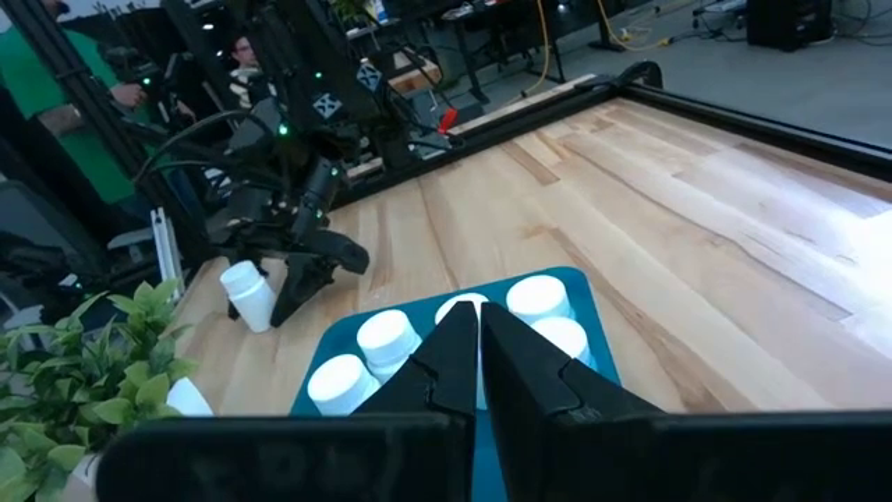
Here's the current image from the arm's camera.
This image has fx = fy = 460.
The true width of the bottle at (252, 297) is 3.9 cm.
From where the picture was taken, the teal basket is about 32.1 cm away.
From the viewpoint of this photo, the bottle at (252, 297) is 46.8 cm away.
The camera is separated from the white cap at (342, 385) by 26.2 cm.
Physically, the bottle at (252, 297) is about 7.1 cm in length.
